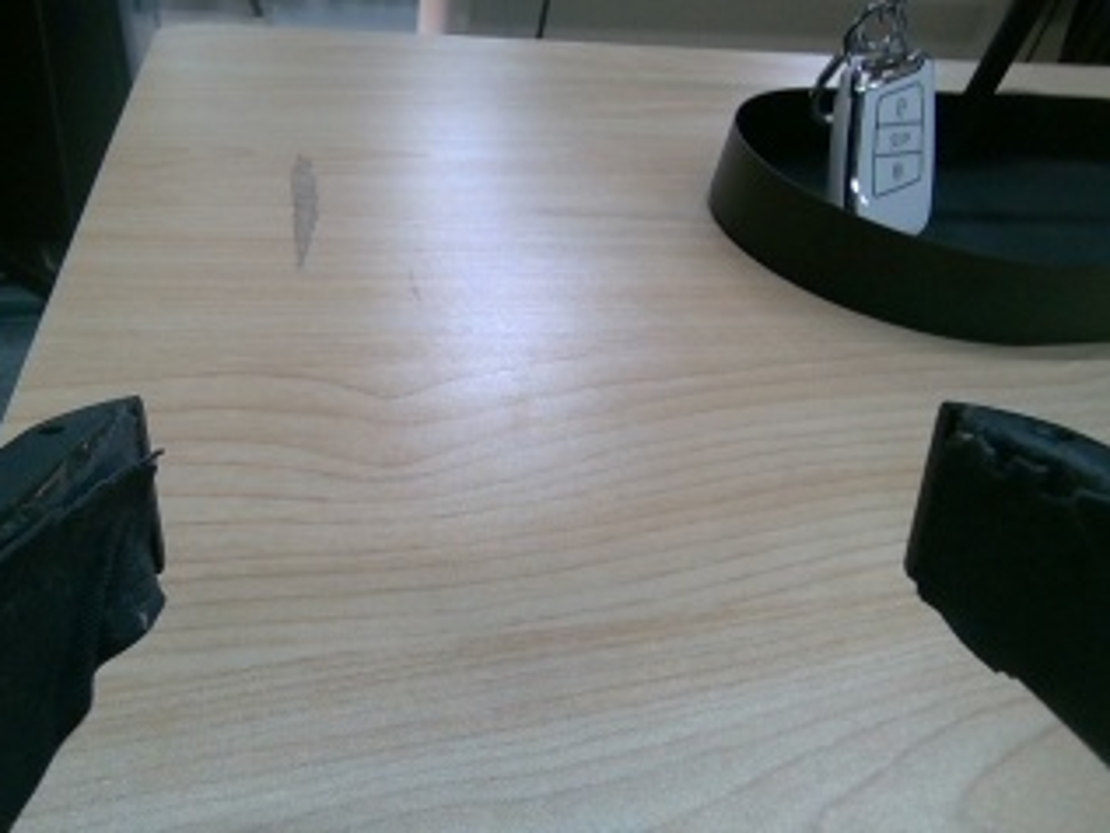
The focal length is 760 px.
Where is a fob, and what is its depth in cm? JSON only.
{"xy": [880, 173], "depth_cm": 26.8}
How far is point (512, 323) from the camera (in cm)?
22.8
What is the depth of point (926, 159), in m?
0.27
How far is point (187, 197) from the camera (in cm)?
27.1
